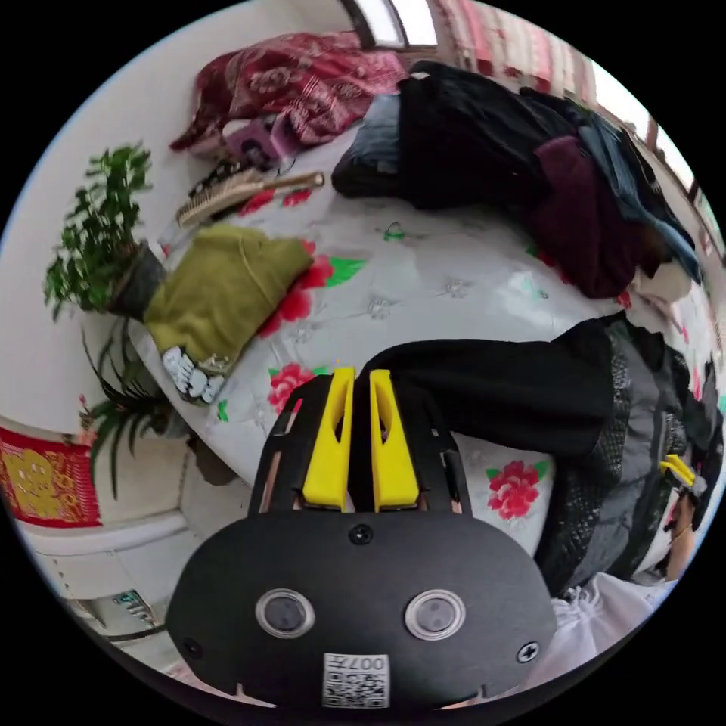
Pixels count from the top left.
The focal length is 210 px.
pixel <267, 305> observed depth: 12.9 in
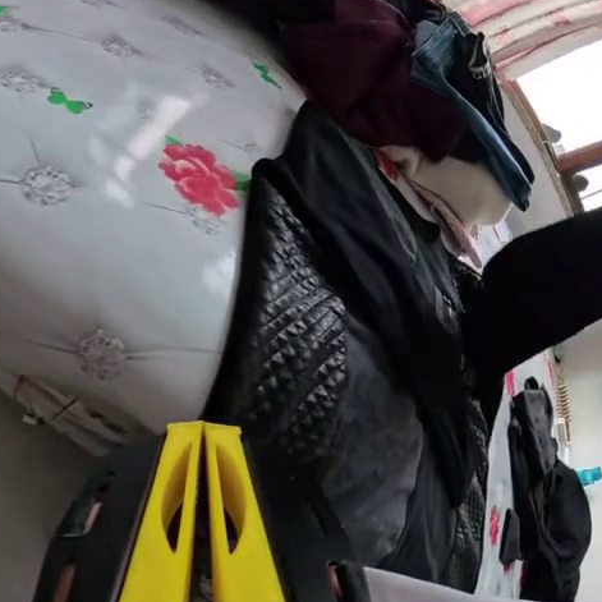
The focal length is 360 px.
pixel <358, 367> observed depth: 14.2 in
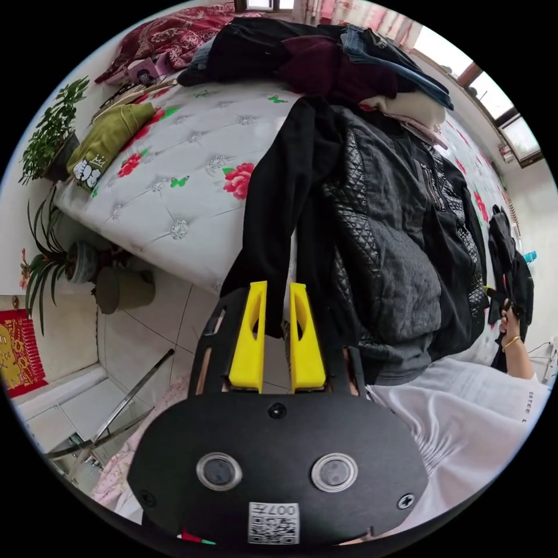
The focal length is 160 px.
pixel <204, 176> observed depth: 9.8 in
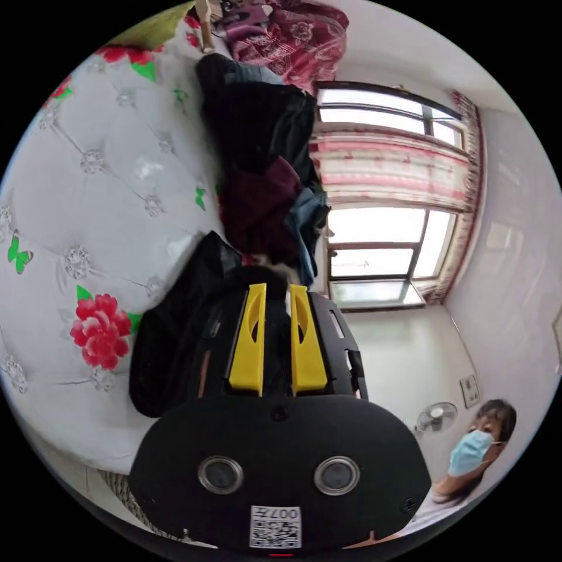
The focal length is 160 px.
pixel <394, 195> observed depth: 63.0 in
